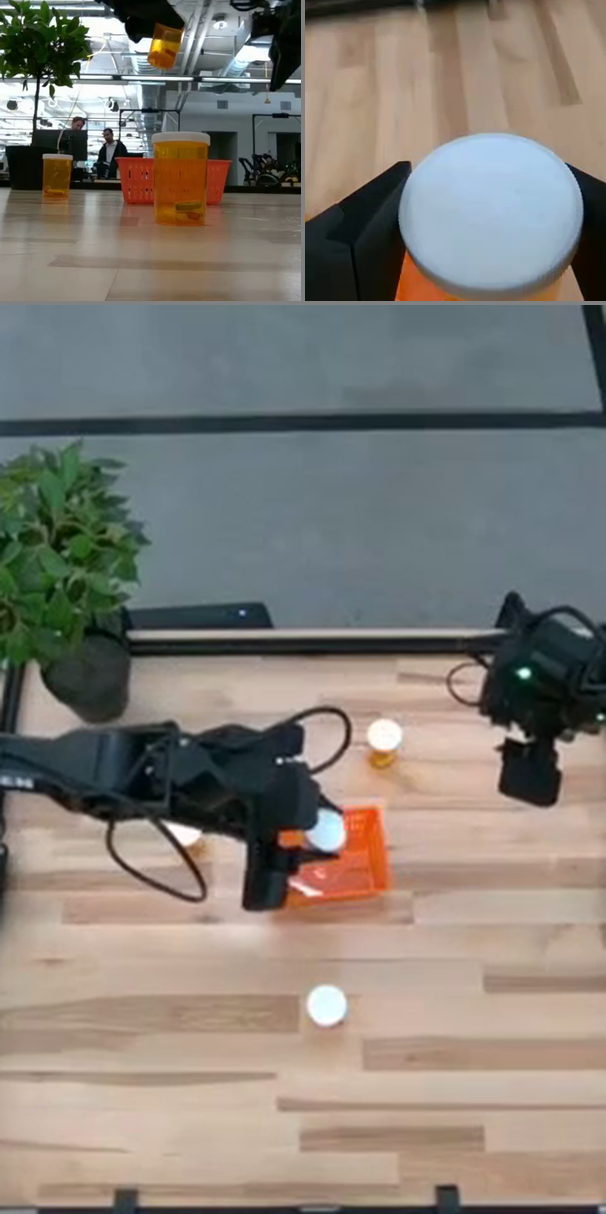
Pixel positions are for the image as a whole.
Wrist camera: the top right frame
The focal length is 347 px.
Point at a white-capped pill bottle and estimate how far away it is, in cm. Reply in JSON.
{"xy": [491, 203], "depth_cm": 8.3}
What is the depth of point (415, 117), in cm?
41.4
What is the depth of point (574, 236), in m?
0.08
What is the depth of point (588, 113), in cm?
38.7
